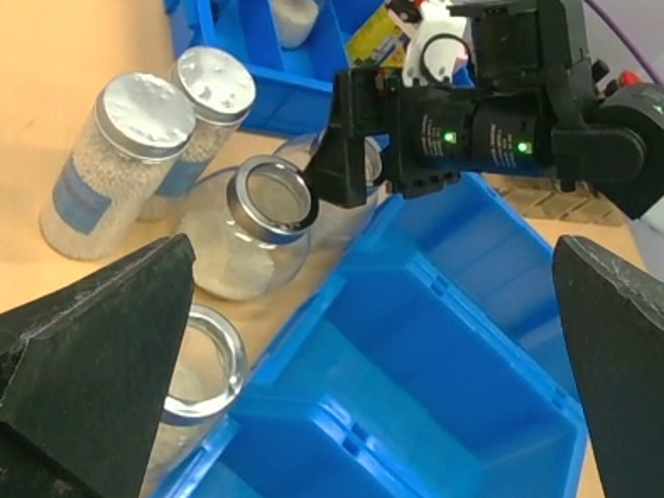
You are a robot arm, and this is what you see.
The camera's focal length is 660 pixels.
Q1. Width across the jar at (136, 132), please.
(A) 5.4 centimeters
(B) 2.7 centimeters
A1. A

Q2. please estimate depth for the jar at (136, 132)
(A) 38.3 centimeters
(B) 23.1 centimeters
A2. A

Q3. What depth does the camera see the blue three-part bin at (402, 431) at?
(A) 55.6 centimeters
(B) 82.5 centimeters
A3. A

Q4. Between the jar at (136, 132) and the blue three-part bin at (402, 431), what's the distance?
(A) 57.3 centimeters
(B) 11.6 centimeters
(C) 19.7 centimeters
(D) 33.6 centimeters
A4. D

